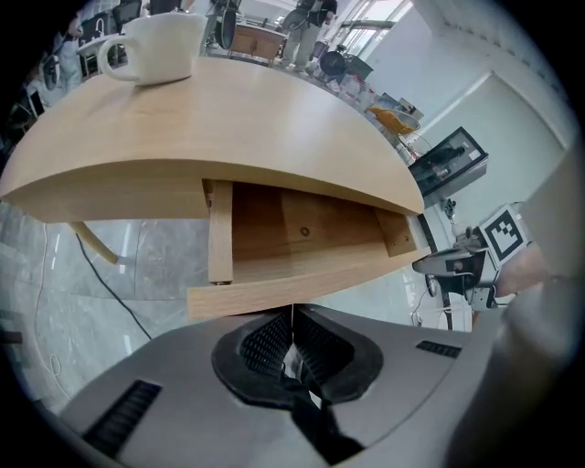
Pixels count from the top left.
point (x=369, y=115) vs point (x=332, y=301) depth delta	107.4 centimeters.
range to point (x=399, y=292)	81.5 centimeters.
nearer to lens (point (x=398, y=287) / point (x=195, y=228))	Point (x=195, y=228).
